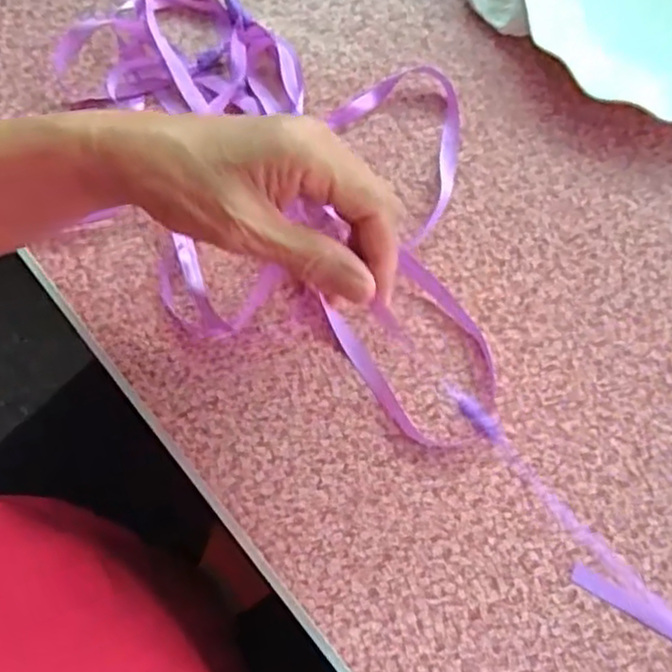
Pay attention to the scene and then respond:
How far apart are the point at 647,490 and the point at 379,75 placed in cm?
29.1

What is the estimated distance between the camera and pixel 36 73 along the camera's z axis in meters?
0.43

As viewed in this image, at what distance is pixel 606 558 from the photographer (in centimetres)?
33.4

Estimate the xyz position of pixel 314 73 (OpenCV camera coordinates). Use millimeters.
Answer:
(-13, -165, 419)

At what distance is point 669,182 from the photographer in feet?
1.27

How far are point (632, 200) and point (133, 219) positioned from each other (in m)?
0.30

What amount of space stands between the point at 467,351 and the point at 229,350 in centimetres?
13.3

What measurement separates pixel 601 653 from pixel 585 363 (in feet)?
0.49

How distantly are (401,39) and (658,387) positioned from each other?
0.873 ft

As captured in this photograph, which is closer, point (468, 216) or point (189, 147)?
point (189, 147)

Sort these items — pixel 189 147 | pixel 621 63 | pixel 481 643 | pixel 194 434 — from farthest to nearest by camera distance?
pixel 621 63 → pixel 194 434 → pixel 481 643 → pixel 189 147

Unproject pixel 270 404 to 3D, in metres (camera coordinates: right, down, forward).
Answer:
(-0.035, 0.038, 0.363)

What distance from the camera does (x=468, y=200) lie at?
391mm

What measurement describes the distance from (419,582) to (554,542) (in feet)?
0.24

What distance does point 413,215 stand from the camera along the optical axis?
0.39m

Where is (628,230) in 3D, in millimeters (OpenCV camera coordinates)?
(173, -62, 381)

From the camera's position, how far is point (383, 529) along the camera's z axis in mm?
344

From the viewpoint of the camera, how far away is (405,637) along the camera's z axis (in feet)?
1.08

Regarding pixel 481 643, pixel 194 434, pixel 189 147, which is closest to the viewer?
pixel 189 147

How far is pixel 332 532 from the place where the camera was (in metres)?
0.34

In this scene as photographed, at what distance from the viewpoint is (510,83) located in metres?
0.41

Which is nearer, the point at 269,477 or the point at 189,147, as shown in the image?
the point at 189,147
